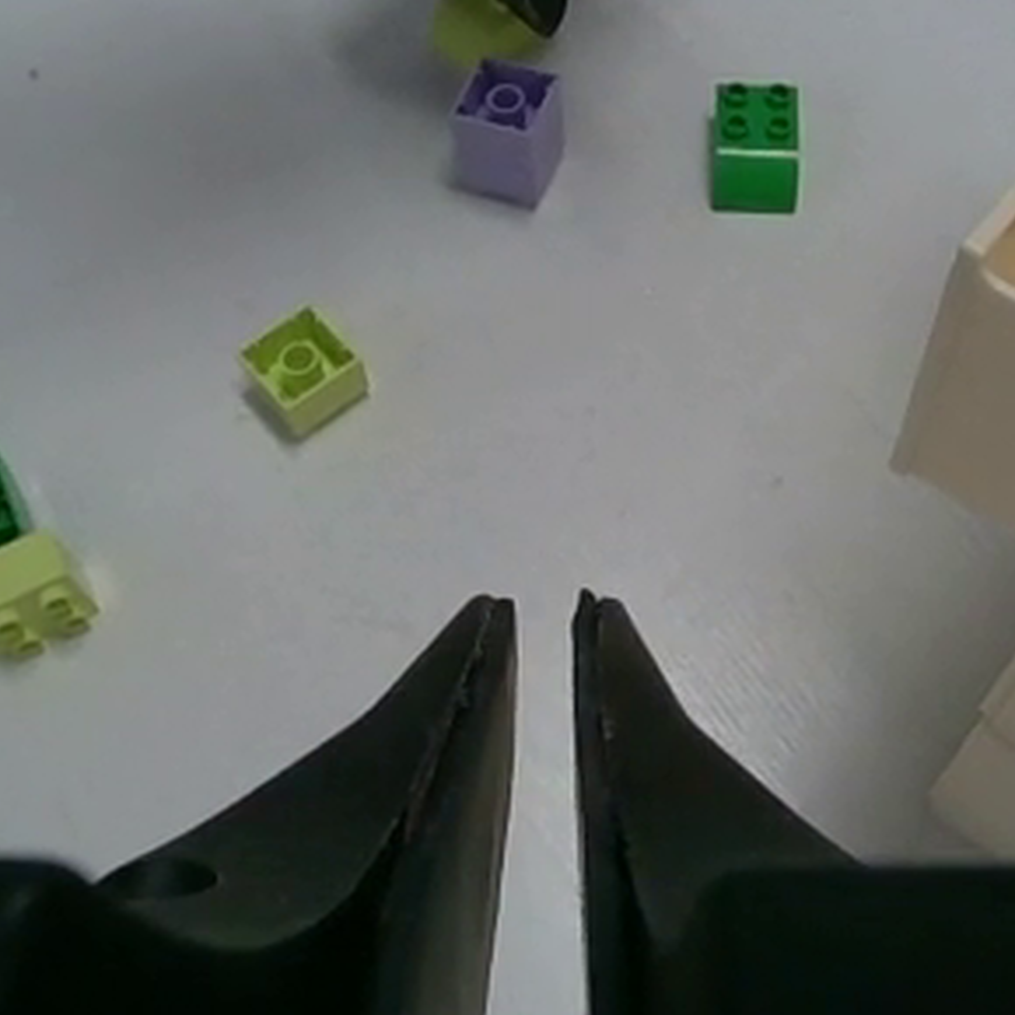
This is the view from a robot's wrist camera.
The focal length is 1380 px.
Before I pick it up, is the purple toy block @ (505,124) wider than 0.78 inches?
Yep

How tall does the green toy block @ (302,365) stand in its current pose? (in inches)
0.8 inches

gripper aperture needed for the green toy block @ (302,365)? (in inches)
1.3 inches

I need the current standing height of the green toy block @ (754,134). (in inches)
0.9 inches

